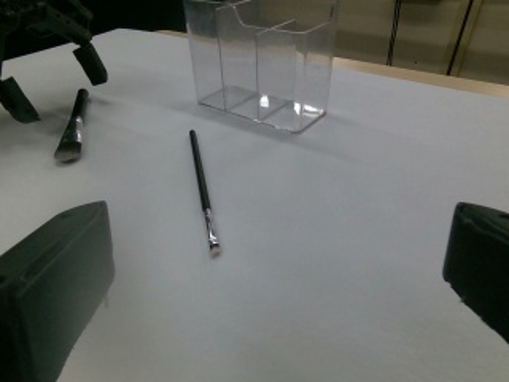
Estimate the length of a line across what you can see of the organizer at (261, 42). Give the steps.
Real span ≈ 13.2 cm
Edge pixels: (193, 66), (331, 66)
Apparent span = 331 - 193 = 138 px
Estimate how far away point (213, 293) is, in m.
0.18
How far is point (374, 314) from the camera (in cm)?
16.4
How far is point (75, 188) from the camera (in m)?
0.26
